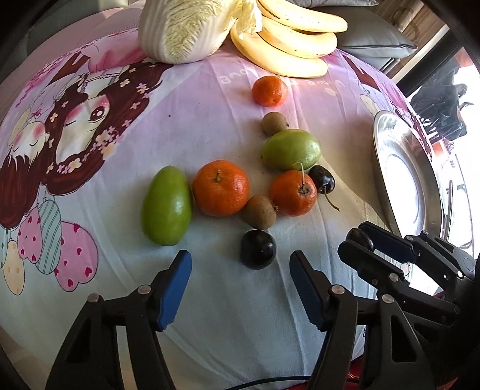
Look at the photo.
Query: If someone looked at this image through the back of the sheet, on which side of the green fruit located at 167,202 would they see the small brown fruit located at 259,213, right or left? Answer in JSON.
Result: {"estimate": "left"}
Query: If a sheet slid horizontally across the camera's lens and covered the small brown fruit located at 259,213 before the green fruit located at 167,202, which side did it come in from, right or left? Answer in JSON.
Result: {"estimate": "right"}
